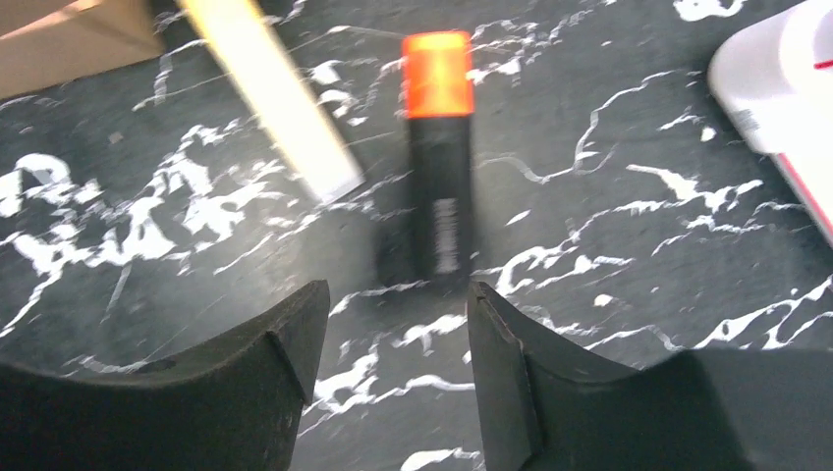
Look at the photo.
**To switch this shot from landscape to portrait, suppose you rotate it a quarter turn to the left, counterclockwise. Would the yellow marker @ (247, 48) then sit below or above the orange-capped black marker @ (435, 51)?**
below

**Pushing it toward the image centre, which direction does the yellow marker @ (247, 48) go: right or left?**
right

